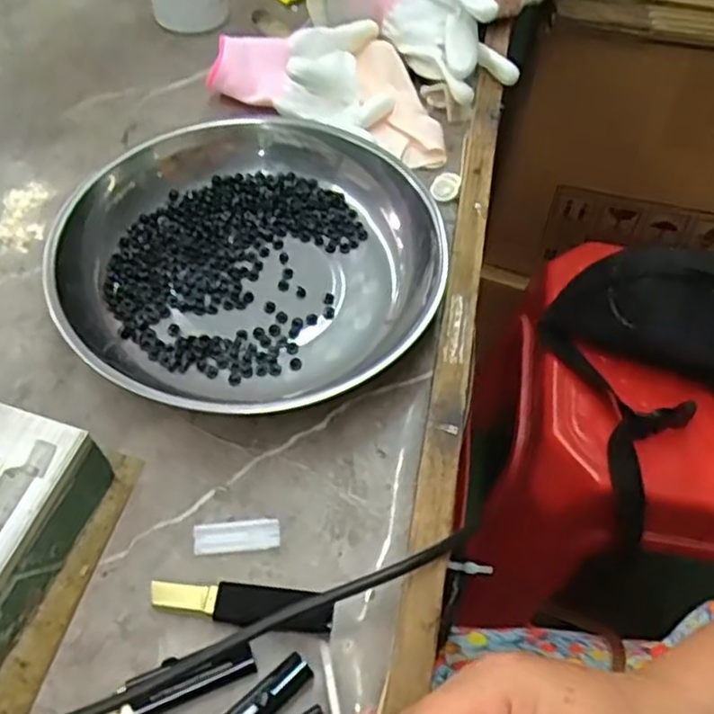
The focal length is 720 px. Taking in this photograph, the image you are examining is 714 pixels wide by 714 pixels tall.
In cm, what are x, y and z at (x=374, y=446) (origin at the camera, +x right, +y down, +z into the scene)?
(0.9, 4.8, 38.7)

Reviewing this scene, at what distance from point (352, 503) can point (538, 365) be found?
1.077 ft

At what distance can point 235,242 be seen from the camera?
0.463 meters

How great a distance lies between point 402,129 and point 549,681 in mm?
400

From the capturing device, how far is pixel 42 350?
0.415 metres

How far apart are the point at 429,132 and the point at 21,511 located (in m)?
0.371

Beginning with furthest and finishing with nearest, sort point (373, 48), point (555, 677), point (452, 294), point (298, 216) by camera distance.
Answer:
point (373, 48)
point (298, 216)
point (452, 294)
point (555, 677)

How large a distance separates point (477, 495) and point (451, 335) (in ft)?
2.290

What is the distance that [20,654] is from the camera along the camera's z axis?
1.052 ft

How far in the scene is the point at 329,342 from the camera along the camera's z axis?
42.7 centimetres

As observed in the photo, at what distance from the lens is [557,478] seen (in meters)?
0.596

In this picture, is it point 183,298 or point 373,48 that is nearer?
point 183,298

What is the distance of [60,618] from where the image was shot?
330 mm

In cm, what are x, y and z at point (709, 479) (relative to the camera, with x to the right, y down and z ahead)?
(28.5, 9.9, 58.0)

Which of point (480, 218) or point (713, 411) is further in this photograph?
point (713, 411)

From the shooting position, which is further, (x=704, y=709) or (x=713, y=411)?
(x=713, y=411)

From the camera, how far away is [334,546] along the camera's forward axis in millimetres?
355

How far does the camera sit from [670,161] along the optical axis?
0.743m

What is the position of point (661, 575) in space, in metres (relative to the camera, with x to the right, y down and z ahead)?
(0.343, 0.245, 0.807)

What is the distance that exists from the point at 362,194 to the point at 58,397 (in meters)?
0.218

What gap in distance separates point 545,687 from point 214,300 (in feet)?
0.949

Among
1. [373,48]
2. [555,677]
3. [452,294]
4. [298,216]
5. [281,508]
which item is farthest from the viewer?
[373,48]

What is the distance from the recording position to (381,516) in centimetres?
36.5
